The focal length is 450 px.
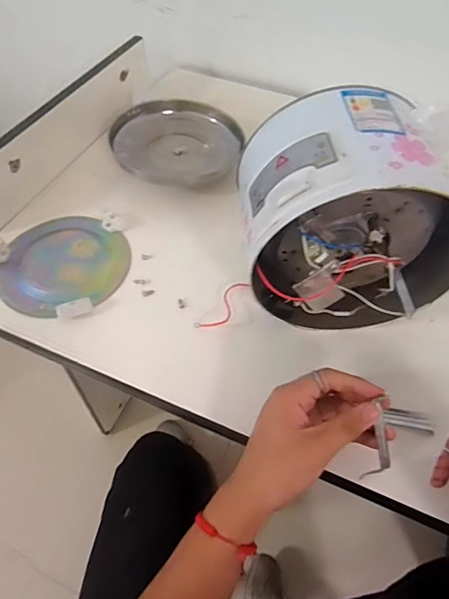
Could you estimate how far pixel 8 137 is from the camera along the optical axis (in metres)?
0.55

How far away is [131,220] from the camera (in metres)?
0.58

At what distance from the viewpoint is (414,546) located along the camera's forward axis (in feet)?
3.06

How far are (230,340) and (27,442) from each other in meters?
0.84

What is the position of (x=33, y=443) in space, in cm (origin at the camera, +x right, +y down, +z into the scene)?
(-46.1, 34.5, 111.6)

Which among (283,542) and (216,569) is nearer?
(216,569)

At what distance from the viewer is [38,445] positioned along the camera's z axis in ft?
3.65

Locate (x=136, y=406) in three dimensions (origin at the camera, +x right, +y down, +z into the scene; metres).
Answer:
(-0.221, 0.267, 1.152)

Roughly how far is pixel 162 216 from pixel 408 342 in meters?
0.34

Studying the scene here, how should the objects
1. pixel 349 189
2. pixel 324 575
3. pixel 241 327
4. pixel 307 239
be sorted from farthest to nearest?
pixel 324 575 > pixel 241 327 > pixel 307 239 > pixel 349 189

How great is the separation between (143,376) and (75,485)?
2.298ft

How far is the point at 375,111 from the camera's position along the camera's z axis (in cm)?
38.3

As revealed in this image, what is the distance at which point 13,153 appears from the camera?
559 millimetres

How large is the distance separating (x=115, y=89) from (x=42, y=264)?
0.33 meters

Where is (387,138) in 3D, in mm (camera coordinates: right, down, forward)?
(135, -134, 361)

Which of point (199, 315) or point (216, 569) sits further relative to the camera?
point (199, 315)

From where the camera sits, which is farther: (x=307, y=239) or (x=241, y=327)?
(x=241, y=327)

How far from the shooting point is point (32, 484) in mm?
1064

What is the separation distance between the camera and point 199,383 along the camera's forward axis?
0.49 m

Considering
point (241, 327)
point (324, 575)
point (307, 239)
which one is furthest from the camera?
point (324, 575)

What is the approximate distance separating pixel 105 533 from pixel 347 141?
0.54 meters

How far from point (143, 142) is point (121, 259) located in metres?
0.20

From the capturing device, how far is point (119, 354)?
50.9cm
